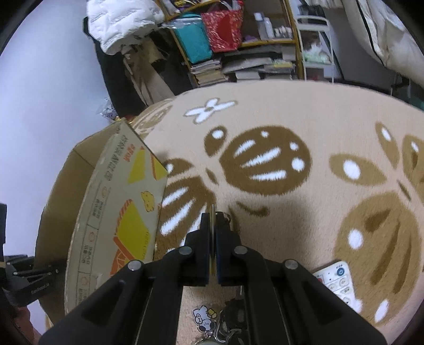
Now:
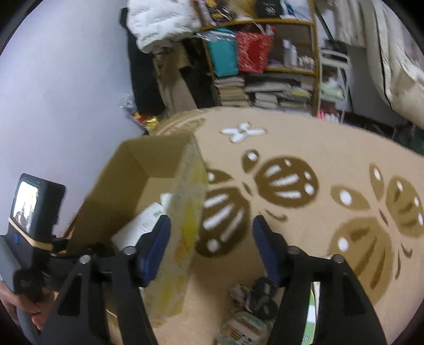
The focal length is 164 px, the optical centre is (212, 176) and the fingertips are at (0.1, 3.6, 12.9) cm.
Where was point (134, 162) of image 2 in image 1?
[90, 167]
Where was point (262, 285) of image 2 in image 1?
[235, 310]
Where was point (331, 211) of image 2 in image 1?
[334, 191]
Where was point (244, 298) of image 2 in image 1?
[211, 326]
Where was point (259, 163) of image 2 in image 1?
[227, 140]
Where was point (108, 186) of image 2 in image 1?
[63, 198]
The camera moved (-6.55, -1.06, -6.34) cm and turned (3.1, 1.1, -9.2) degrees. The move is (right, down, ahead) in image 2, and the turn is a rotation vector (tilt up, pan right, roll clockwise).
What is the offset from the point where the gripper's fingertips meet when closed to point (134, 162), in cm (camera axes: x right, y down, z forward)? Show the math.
In image 1: (90, 167)
Lens distortion: too large to triangulate
Estimated depth: about 29.2 cm
Right of the camera: about -15.0 cm
Down from the camera: about -2.6 cm
From the fingertips = (right, down, depth) - fingertips = (-15.0, -2.6, 29.2) - (0.1, 3.6, 12.9) = (-15.1, -6.2, 16.3) cm
Would the fingertips close on that exact spot? no
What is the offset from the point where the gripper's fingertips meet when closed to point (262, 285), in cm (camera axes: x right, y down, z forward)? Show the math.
In image 1: (235, 310)
Lens distortion: too large to triangulate
Estimated depth: about 16.4 cm
Right of the camera: about 6.2 cm
Down from the camera: about 13.6 cm
From the fingertips = (right, down, depth) - fingertips = (6.2, 13.6, 16.4) - (0.1, 3.6, 12.9) = (6.1, 10.0, 3.5) cm
Would the fingertips close on that exact spot? no
